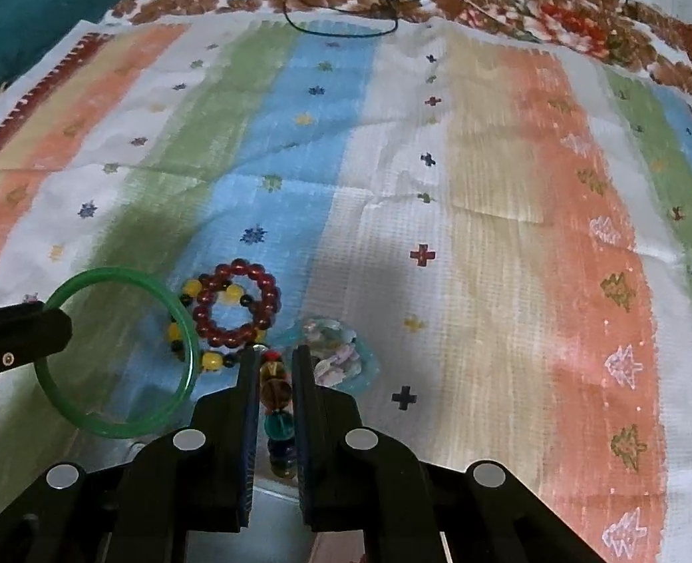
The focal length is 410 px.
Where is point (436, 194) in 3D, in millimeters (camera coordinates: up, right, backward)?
(77, 83, -360)

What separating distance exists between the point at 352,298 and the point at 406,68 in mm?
352

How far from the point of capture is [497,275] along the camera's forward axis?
316 mm

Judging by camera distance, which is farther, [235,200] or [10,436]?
[235,200]

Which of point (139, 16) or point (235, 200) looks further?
point (139, 16)

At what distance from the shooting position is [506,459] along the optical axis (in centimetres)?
24.0

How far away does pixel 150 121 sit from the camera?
17.06 inches

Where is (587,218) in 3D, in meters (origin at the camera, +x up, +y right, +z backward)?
(0.057, 0.241, -0.352)

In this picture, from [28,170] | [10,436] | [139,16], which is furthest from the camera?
[139,16]

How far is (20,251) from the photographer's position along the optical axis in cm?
32.1

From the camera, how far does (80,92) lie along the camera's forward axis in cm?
49.1

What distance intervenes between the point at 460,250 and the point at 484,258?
0.021m

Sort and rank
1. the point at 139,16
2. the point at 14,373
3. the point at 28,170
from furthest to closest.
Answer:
the point at 139,16 > the point at 28,170 > the point at 14,373

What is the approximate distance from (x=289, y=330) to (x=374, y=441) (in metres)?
0.215

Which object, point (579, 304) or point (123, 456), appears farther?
point (579, 304)

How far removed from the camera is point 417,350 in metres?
0.283

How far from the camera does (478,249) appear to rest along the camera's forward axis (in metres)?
0.327

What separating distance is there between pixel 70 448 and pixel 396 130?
413 mm

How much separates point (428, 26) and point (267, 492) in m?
0.661

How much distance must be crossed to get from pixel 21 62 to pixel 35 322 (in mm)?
757

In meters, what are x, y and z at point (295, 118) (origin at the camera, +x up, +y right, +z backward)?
(0.180, -0.053, -0.429)

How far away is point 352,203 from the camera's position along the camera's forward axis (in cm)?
35.5

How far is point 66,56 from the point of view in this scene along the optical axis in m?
0.574
